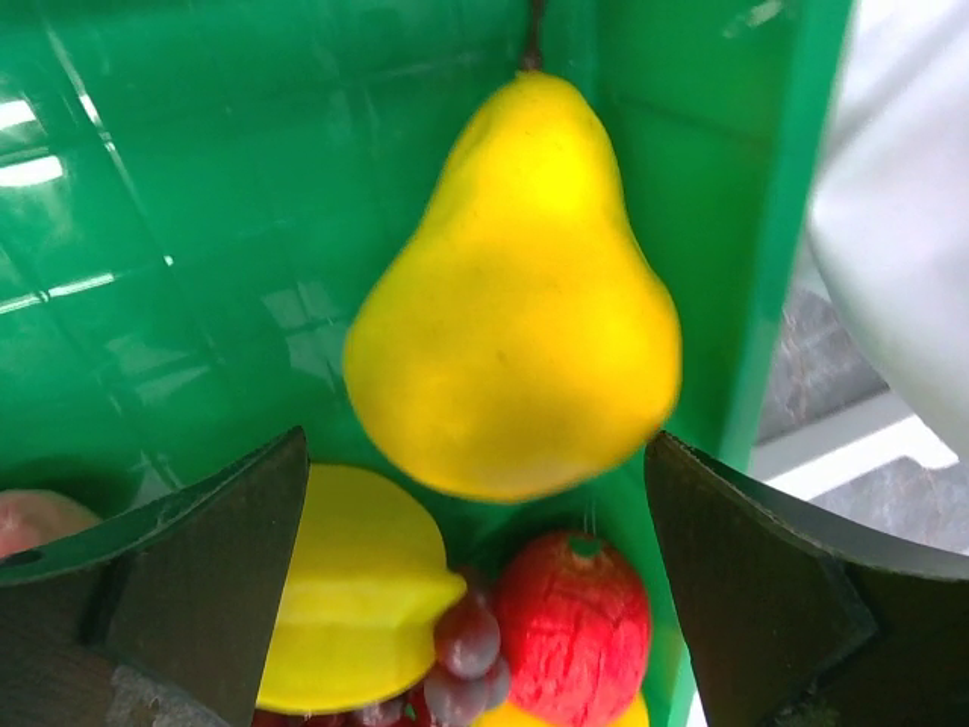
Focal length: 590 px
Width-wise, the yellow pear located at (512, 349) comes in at 6.4 cm.
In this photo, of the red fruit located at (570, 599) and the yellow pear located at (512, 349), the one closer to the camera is the yellow pear.
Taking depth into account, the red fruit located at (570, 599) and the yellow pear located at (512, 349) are 12.6 cm apart.
